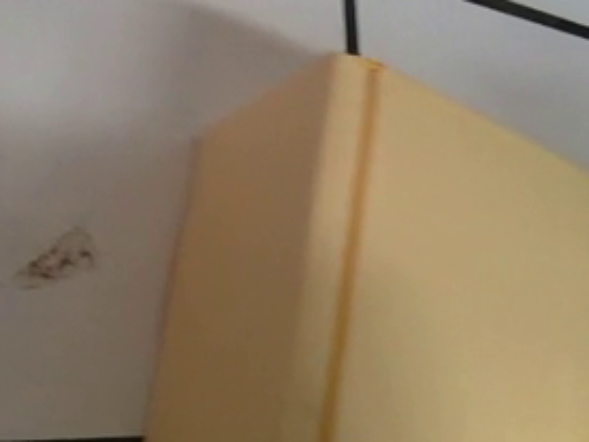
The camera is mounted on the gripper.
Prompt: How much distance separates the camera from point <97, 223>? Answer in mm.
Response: 136

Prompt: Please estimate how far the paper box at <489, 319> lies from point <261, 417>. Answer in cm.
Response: 3.8

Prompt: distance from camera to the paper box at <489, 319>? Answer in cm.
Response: 12.8

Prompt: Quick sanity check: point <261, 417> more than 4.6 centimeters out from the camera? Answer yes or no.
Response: yes

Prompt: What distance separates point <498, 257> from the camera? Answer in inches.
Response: 5.2

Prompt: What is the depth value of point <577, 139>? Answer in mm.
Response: 223

